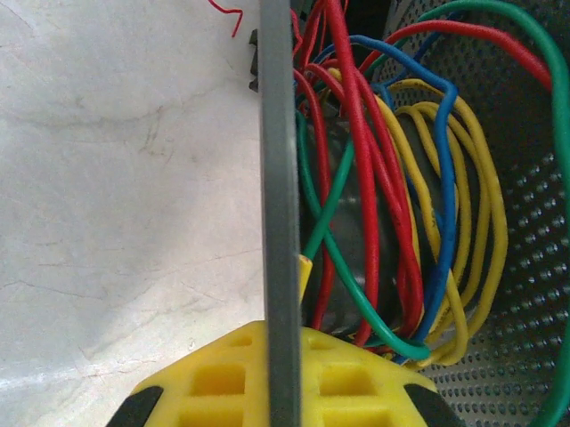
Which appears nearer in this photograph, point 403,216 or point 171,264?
point 403,216

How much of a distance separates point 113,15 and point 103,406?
0.33 metres

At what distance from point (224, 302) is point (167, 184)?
140 mm

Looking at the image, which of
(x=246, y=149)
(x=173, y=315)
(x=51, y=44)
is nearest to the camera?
(x=51, y=44)

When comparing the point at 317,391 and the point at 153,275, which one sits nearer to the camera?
the point at 317,391

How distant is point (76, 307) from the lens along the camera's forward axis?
0.924ft

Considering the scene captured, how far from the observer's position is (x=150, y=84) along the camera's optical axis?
298mm

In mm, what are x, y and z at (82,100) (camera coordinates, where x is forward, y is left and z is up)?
(268, 152, 88)

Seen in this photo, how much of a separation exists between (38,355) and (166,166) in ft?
0.59

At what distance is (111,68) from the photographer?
278 mm

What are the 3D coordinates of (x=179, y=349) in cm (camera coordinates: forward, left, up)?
(34.5, 9.9, -13.3)

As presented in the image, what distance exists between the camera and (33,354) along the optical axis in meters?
0.27

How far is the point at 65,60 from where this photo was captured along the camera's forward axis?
10.14 inches

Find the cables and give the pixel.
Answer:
(361, 178)

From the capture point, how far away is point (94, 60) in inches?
10.62

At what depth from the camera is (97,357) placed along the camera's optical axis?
0.974 feet

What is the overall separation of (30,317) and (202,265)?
145mm

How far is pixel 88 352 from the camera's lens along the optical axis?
0.957 feet
